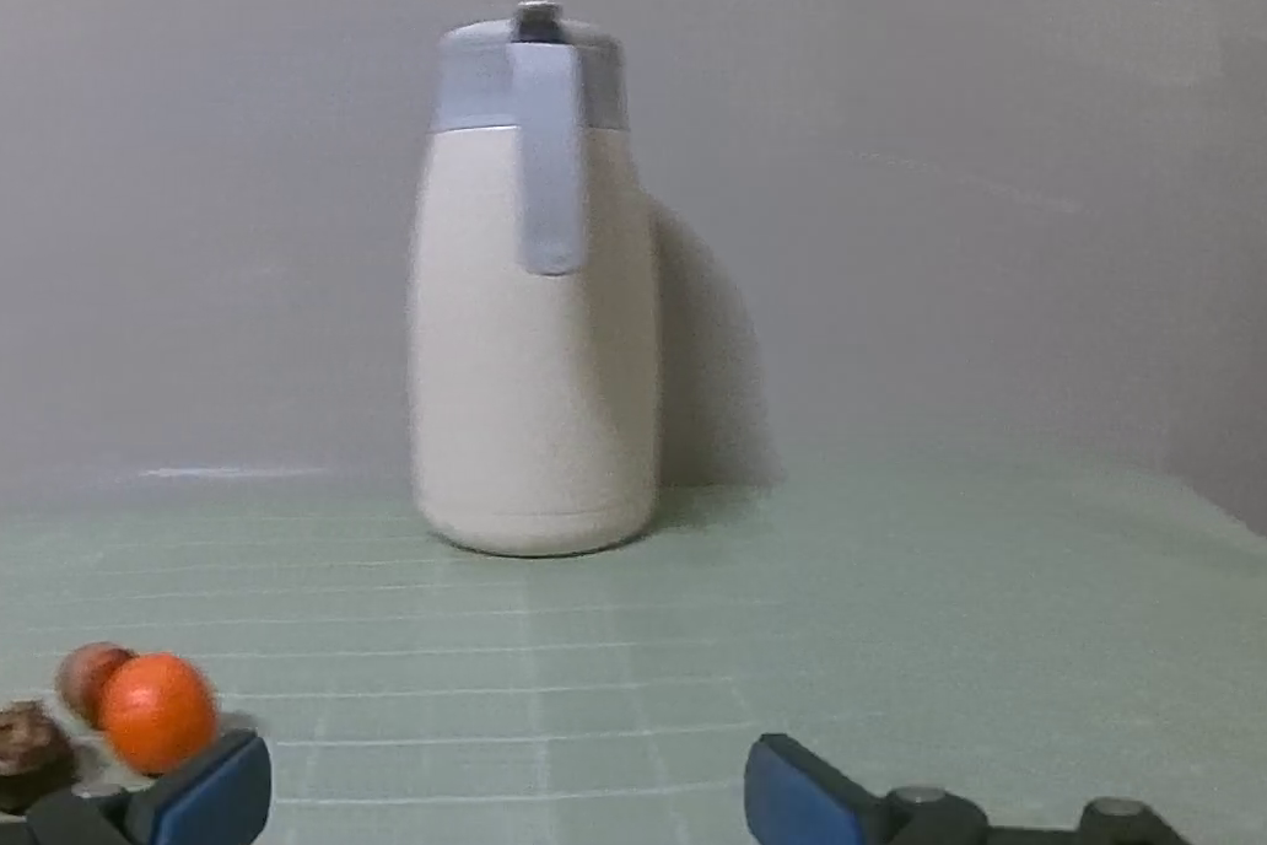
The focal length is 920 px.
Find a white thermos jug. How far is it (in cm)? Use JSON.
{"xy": [535, 358], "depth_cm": 41.7}
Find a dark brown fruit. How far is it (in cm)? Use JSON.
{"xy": [11, 757], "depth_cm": 24.2}
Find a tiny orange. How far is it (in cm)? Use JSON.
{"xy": [154, 712], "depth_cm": 26.2}
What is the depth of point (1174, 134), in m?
0.502
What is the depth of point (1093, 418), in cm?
56.5
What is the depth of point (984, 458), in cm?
57.3
